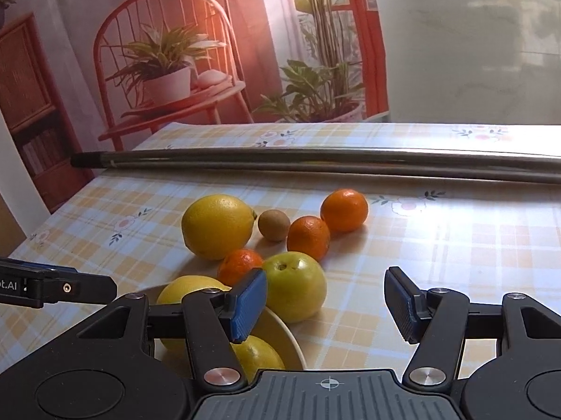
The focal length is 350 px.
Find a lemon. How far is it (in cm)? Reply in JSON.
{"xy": [218, 223], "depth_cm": 26.9}
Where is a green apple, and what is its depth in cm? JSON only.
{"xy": [295, 278], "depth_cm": 21.1}
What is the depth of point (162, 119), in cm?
92.2
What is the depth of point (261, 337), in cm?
20.1
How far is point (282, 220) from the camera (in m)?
0.295
